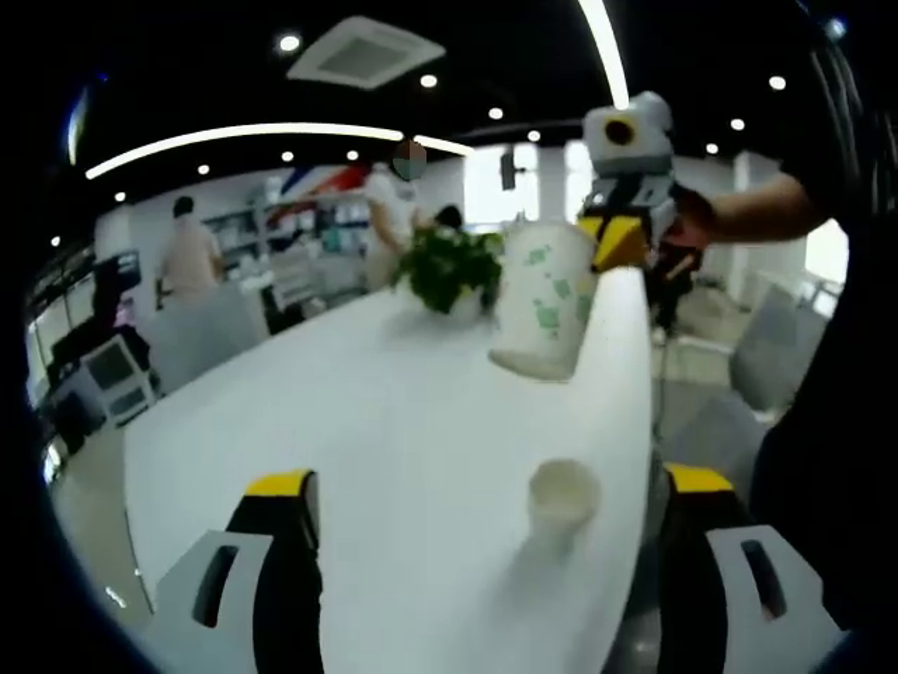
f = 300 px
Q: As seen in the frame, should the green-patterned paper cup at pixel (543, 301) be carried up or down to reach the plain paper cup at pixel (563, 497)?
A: Down
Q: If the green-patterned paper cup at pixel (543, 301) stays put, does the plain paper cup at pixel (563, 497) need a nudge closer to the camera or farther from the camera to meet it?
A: Closer
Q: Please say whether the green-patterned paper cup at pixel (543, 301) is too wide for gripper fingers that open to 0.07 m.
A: No
